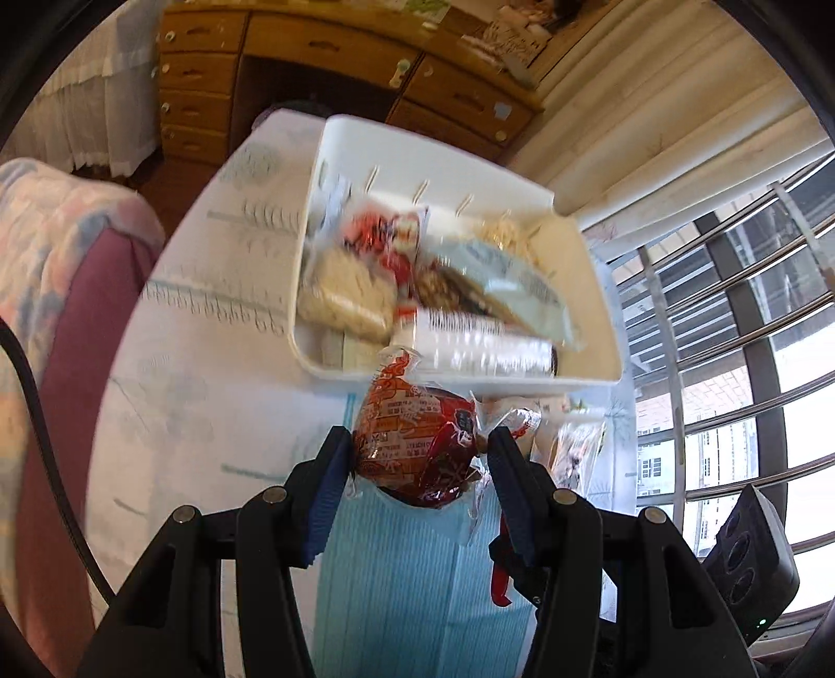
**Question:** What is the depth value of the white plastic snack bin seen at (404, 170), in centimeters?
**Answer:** Roughly 30.7 cm from the viewpoint.

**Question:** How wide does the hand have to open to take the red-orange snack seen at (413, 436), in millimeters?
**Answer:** Approximately 45 mm.

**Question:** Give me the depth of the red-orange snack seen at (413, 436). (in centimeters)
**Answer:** It's roughly 10.1 cm from the lens.

